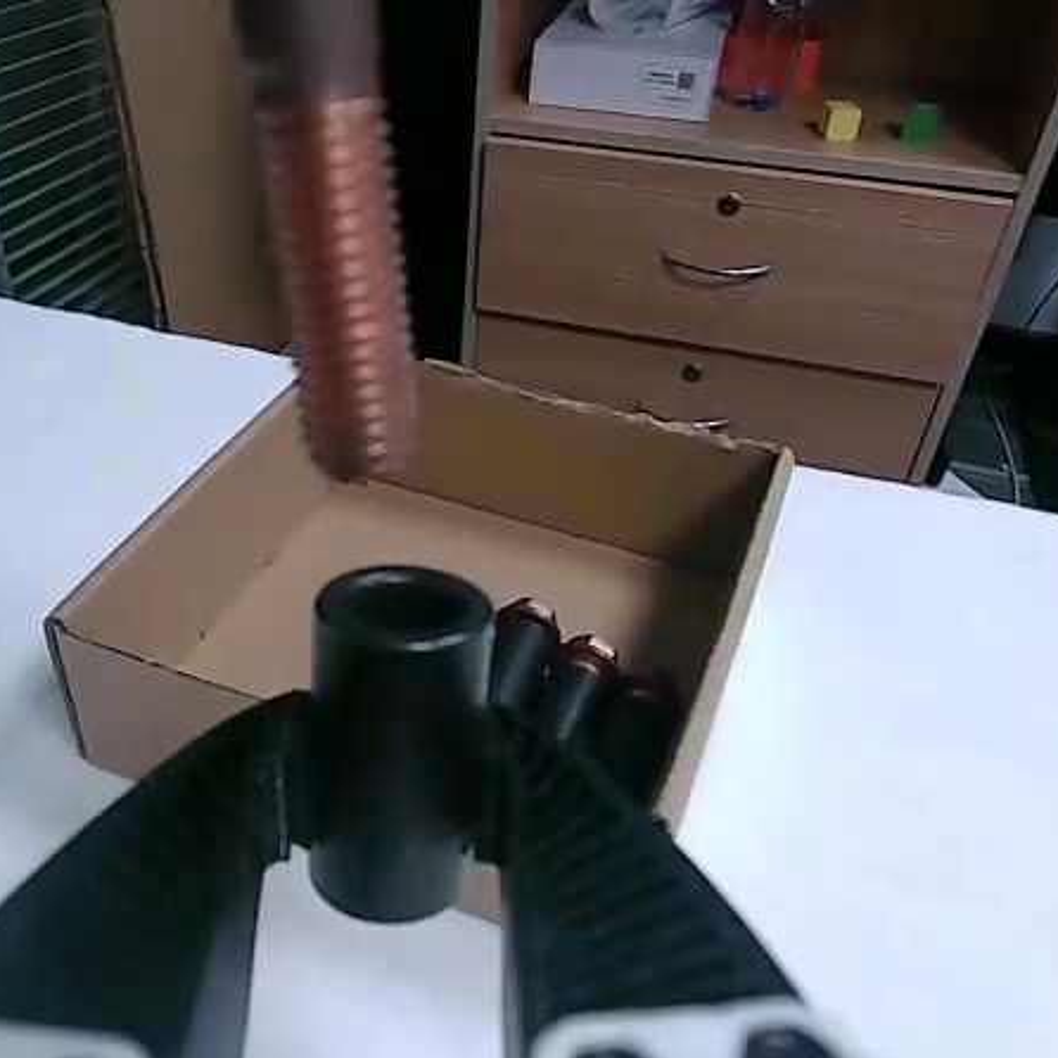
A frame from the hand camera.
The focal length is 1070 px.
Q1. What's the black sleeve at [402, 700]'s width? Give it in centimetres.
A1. About 2.0 centimetres across.

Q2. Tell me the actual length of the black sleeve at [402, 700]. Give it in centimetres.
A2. Around 4.4 centimetres, longest side.

